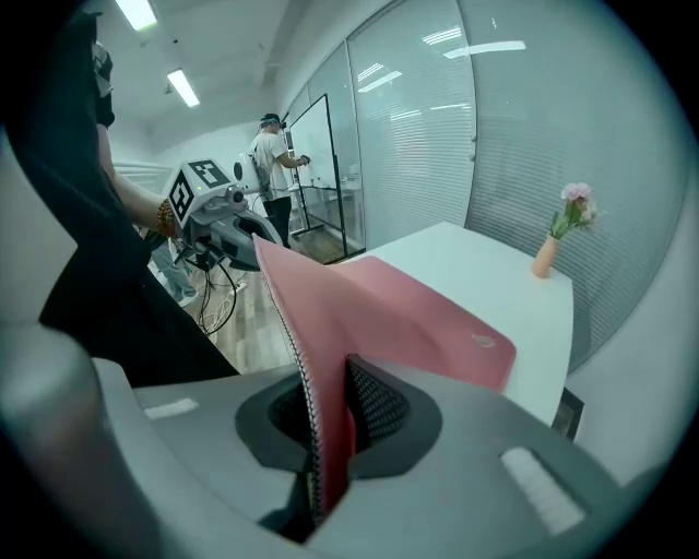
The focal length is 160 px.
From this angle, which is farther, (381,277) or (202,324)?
(202,324)

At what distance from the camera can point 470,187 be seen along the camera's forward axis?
0.747 m

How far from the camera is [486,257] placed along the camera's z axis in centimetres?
44.7

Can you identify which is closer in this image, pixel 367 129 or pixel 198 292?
pixel 367 129

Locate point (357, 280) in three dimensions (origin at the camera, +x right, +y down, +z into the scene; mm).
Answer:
(25, 14, 405)

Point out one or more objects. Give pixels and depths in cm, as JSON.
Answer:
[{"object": "person", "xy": [274, 165], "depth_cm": 133.9}]

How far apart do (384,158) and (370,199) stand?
449 mm

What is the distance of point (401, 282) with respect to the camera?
0.382 metres

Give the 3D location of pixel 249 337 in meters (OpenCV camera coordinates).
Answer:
(-0.814, 0.529, 1.206)

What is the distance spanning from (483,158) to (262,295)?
6.879 feet

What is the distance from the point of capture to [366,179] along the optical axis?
59.60 inches

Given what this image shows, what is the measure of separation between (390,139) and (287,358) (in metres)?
1.817

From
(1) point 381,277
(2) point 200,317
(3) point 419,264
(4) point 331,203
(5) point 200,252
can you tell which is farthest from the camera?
(4) point 331,203

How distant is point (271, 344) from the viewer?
1.156m

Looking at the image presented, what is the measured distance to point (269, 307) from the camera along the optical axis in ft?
4.882

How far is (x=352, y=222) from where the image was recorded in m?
2.095

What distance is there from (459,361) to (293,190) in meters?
2.878

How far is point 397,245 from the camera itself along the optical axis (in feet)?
1.867
